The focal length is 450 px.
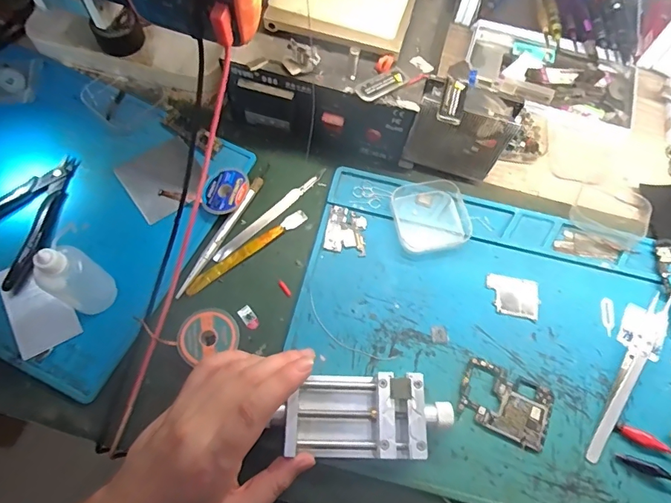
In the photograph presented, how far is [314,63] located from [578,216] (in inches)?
10.65

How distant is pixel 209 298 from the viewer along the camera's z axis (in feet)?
1.220

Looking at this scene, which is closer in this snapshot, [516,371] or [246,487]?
[246,487]

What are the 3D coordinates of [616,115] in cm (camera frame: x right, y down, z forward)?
(28.8, -14.0, 46.2)

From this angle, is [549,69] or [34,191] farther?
[549,69]

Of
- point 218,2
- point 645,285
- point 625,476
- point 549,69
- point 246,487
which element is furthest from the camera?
point 549,69

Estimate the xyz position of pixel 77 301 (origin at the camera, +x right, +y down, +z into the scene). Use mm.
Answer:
(-198, 38, 346)

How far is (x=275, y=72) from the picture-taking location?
1.179 feet

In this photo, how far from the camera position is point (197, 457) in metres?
0.272

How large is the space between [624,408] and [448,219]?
7.90 inches

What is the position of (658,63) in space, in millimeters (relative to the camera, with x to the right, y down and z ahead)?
(344, -200, 480)

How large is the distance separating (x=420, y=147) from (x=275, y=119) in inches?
5.14

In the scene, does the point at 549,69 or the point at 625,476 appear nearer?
the point at 625,476

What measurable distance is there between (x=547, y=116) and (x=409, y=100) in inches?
7.16

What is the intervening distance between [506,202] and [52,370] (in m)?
0.404

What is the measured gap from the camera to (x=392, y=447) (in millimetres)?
305

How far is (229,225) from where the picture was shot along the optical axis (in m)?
0.394

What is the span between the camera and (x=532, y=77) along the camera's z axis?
0.477 metres

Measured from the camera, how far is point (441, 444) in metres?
0.335

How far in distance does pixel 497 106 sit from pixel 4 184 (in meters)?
0.422

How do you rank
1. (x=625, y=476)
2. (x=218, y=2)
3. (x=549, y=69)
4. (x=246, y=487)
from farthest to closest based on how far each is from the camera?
(x=549, y=69) → (x=625, y=476) → (x=246, y=487) → (x=218, y=2)

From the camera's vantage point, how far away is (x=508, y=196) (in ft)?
1.388

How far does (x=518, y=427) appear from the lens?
0.339 m
